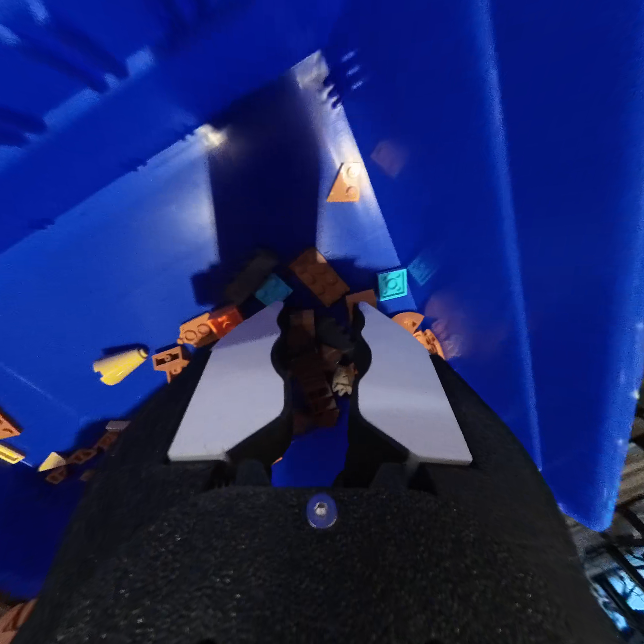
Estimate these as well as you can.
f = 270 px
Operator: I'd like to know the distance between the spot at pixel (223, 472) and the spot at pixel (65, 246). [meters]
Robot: Roughly 0.125 meters
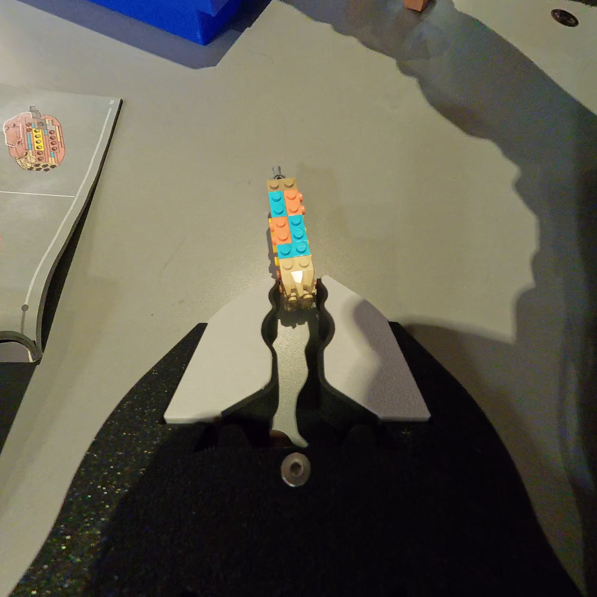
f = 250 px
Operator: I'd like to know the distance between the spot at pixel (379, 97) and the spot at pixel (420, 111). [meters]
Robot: Roughly 0.039 meters
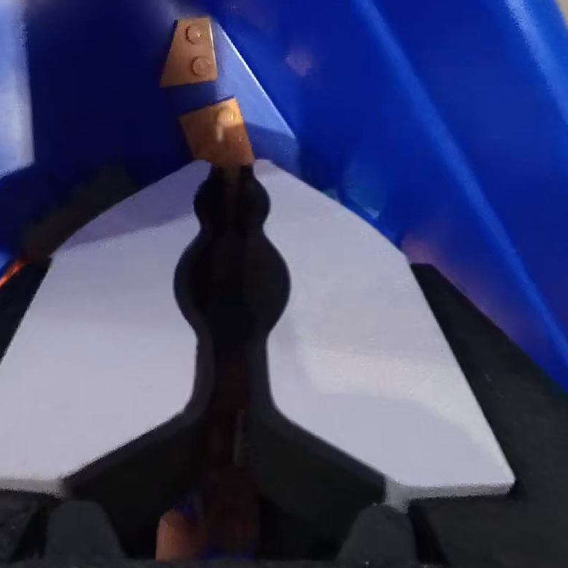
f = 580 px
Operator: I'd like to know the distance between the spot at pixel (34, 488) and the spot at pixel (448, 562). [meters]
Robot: Roughly 0.043 meters
